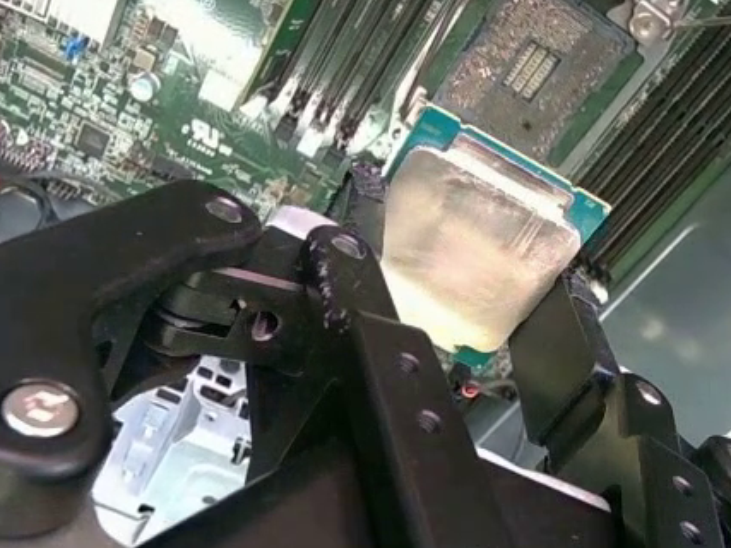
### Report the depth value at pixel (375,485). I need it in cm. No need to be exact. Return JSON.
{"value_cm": 7}

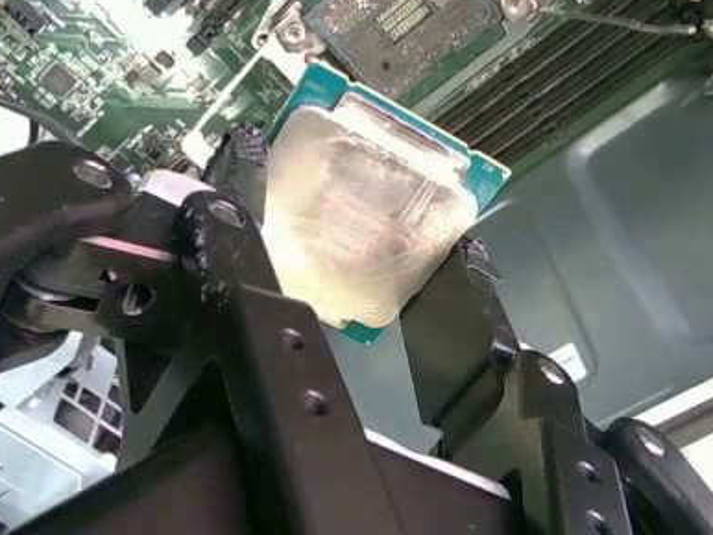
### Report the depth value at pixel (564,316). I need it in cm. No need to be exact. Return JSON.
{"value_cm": 26}

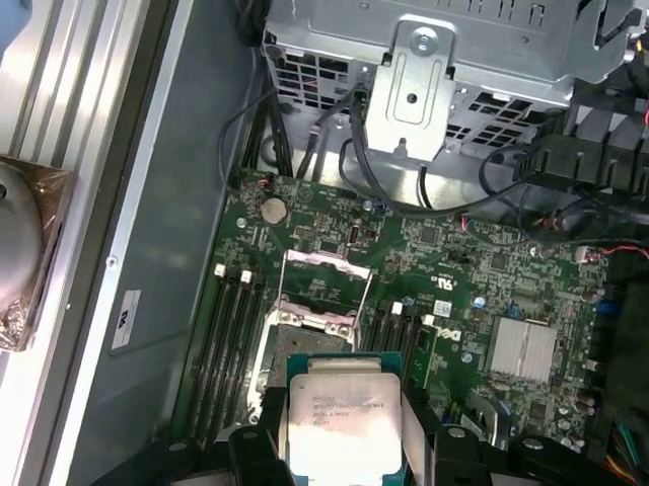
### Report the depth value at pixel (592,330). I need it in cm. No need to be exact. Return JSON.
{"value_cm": 31}

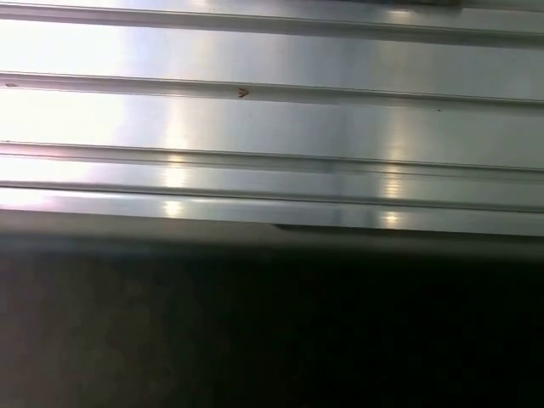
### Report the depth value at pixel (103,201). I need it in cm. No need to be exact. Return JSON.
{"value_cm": 20}

